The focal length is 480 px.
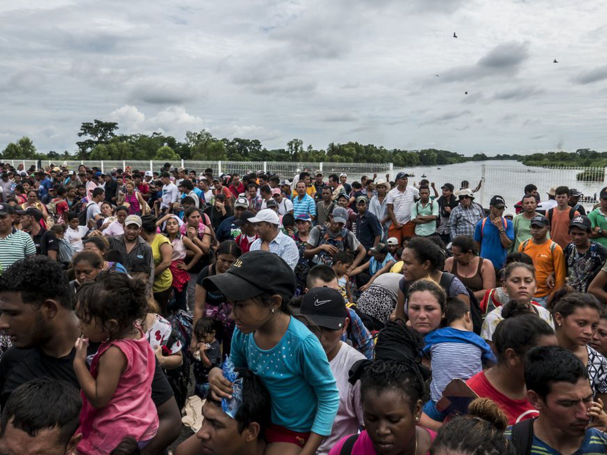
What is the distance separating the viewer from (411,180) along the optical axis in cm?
1759

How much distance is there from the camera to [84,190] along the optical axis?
12.4 m

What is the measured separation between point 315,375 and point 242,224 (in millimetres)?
4460

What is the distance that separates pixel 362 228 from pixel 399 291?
4050 mm

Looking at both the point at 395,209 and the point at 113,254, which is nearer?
the point at 113,254

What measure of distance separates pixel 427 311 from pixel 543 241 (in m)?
3.30

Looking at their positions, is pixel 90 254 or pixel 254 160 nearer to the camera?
pixel 90 254

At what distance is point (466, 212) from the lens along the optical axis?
8723 mm

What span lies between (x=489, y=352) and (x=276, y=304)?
1.52 meters

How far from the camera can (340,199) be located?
10634 millimetres

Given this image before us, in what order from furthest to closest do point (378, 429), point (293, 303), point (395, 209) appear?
point (395, 209) > point (293, 303) > point (378, 429)

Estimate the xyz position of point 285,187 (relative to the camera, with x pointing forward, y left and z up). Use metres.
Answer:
(13.76, 0.52, 1.14)

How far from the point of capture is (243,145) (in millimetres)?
51779

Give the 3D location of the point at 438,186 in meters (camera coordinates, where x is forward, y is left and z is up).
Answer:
(17.71, -4.99, 1.51)

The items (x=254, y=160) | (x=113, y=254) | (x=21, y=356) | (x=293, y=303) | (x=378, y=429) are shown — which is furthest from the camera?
(x=254, y=160)

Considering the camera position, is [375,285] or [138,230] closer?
[375,285]

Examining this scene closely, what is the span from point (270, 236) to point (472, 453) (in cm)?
423

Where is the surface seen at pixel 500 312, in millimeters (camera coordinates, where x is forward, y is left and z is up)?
(3643, -1496, -648)

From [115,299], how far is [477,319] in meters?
3.18

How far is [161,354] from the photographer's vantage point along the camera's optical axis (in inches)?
136

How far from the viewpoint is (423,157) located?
25.2 m

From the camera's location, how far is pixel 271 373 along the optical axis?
222 centimetres

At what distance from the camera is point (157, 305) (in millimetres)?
4047
